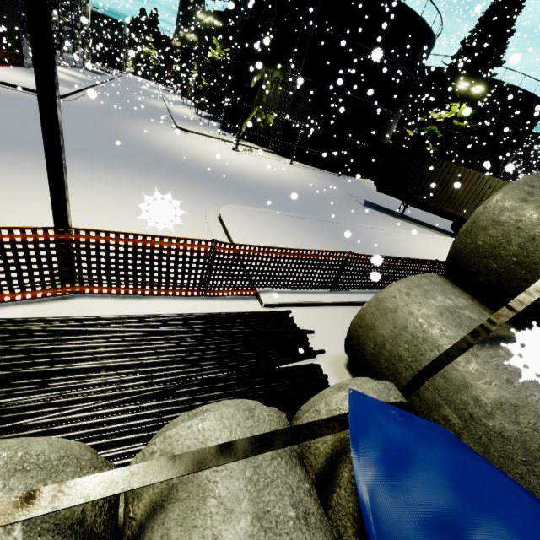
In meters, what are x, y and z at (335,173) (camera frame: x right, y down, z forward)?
(6.15, -9.08, 25.38)

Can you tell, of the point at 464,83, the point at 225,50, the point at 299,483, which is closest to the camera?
the point at 299,483

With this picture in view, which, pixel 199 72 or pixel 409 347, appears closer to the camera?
pixel 409 347

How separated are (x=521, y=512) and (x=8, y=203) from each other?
354 inches

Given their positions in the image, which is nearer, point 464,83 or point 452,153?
point 464,83

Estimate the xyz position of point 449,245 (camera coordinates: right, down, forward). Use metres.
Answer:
(9.02, -1.21, 13.59)

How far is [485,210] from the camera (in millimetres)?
3611

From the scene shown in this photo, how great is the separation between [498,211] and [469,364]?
2024mm

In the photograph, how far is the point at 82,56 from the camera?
1905 inches

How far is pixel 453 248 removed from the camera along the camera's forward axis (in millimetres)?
3945

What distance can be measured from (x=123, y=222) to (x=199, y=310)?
150 inches

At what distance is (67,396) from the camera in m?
3.04

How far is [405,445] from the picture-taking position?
4.97 feet

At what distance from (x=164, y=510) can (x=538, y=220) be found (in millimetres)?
4446

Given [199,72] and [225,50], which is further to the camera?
[199,72]

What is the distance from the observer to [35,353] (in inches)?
126

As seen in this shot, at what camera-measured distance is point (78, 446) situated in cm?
142

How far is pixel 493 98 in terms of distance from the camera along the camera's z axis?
28.4 metres

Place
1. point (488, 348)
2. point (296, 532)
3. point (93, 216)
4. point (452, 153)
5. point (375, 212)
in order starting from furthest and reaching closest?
point (452, 153) > point (375, 212) > point (93, 216) > point (488, 348) > point (296, 532)

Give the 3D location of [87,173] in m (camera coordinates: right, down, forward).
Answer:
(-6.05, -3.20, 8.95)

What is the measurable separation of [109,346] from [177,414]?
1373 millimetres

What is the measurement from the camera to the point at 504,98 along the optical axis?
28312 mm

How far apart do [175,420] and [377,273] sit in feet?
11.6
